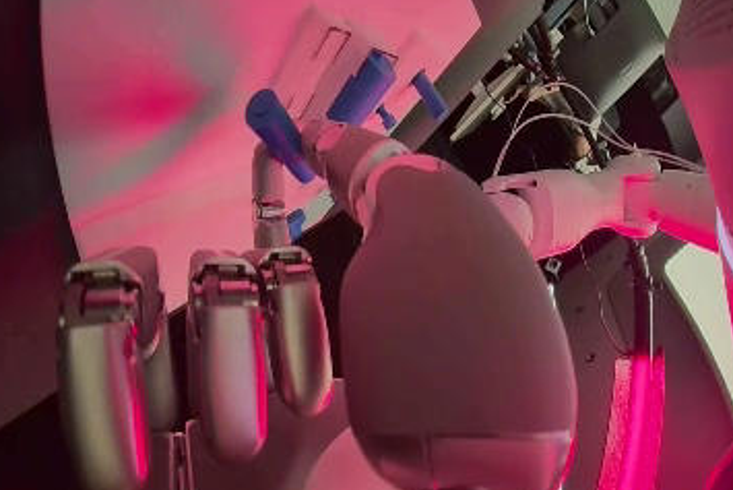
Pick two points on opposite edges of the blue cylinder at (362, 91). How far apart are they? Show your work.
Real size ≈ 2.2 cm
Endpoints: (350, 81), (379, 104)
Apparent size = √((379 − 350)² + (104 − 81)²) = 37 px
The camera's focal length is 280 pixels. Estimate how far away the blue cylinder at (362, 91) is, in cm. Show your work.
Depth = focal length × real size ÷ apparent size = 280 × 2.2 ÷ 37 = 16.6 cm
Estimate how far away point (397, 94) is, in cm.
26.4
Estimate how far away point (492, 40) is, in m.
0.398
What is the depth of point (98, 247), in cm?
13.2
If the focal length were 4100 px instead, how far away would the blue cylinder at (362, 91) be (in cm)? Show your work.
Depth = focal length × real size ÷ apparent size = 4100 × 2.2 ÷ 37 = 243.8 cm
